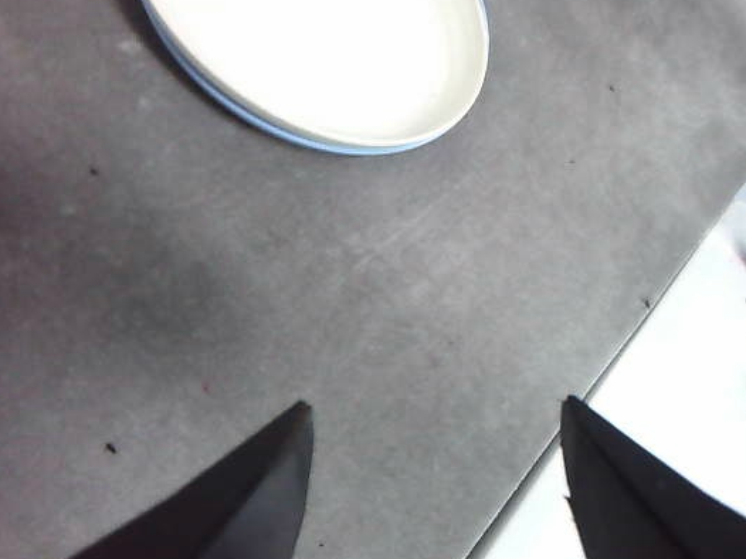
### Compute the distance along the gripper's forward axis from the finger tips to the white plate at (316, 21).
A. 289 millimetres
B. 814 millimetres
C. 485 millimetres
A

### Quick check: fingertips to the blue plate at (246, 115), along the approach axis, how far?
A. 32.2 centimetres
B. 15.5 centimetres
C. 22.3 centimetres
C

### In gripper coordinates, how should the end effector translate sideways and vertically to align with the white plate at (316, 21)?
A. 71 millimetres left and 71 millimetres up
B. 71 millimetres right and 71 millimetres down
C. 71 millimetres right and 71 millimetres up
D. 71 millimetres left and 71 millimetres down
A

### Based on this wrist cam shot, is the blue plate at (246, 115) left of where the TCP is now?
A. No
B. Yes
B

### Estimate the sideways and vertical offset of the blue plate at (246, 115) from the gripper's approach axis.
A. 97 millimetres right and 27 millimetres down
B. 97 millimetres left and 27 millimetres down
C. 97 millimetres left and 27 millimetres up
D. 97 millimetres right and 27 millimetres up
C

